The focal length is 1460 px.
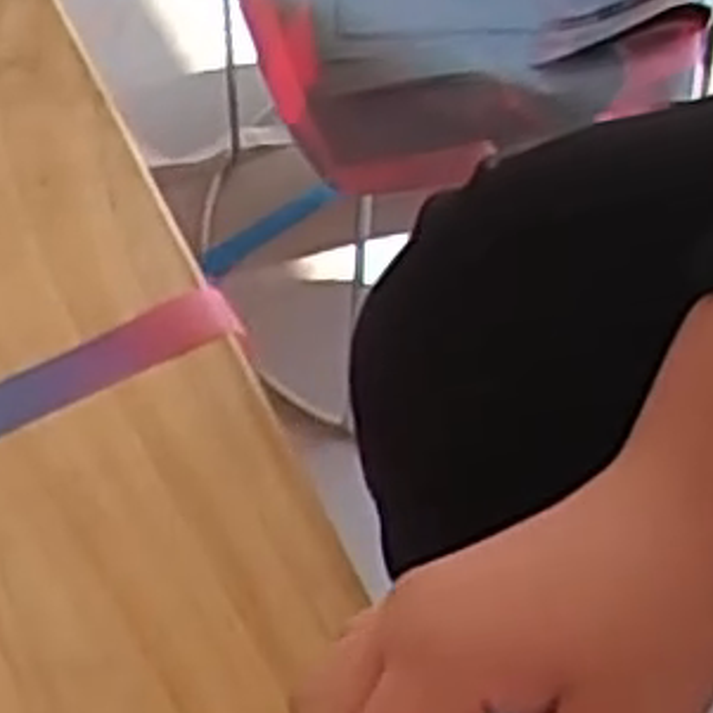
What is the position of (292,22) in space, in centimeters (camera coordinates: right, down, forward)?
(-3.2, -16.6, 71.4)

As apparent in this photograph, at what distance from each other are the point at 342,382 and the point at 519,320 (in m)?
0.537

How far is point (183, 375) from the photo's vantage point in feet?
1.723

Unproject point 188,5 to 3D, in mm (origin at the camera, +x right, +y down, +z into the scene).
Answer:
(-141, -294, 1199)

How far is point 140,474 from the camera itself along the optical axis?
1.680ft

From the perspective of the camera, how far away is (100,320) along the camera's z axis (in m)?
0.536

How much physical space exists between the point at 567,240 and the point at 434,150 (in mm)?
192

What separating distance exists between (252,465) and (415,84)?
0.817ft

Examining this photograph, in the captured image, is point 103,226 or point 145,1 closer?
point 103,226

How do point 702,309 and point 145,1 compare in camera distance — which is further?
point 145,1

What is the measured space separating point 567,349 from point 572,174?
6.6 cm

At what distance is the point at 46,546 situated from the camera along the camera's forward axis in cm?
49.3

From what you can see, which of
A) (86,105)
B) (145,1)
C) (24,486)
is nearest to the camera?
(24,486)

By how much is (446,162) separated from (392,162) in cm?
2.8

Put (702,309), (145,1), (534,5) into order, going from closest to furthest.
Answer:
(702,309), (534,5), (145,1)

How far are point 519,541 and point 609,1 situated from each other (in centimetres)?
37.0

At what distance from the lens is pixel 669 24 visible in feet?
2.225

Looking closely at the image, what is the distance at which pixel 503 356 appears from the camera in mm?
560

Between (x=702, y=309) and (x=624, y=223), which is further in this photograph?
(x=624, y=223)

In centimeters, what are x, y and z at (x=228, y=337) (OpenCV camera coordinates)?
(-4.6, -0.7, 52.8)

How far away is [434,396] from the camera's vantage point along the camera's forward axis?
567mm

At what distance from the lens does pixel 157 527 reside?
19.61 inches

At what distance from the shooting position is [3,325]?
0.536m
